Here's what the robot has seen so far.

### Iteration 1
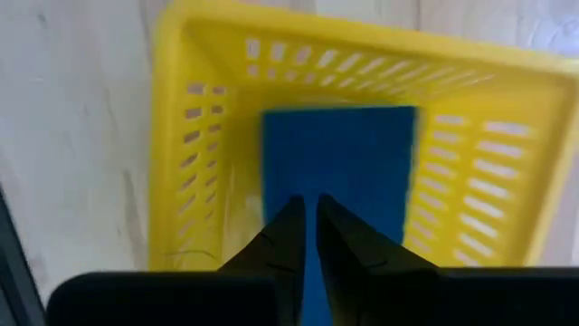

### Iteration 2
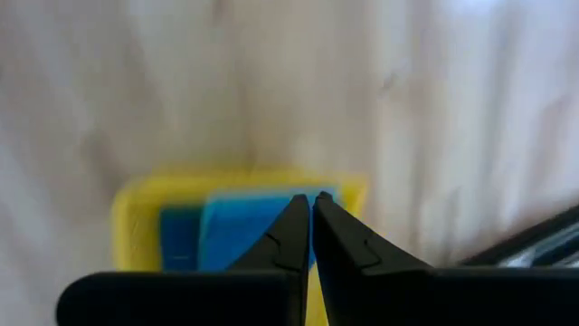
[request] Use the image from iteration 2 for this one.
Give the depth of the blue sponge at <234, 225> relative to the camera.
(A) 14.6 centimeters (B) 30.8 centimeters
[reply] A
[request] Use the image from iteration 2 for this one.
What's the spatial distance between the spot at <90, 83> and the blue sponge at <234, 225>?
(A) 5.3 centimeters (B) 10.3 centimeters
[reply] B
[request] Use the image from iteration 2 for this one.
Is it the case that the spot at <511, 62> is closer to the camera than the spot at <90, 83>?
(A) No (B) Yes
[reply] A
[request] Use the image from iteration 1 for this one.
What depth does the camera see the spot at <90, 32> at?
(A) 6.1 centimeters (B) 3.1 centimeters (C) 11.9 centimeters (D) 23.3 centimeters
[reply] C
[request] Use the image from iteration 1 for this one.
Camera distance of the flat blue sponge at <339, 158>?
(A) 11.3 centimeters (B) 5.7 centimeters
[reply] A
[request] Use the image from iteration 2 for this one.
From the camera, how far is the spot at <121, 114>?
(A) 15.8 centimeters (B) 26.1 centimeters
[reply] A
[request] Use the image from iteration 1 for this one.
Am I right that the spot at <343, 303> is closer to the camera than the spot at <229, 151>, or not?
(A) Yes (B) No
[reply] A
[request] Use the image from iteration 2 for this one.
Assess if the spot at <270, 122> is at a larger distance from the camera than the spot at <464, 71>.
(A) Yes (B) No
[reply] B
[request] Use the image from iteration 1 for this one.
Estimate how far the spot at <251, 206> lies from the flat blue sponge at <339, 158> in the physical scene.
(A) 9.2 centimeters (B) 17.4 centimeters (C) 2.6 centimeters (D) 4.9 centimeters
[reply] D
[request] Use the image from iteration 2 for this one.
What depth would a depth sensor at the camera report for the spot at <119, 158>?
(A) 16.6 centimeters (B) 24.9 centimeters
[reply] A
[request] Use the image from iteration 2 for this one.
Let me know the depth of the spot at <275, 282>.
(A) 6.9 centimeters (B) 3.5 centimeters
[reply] B
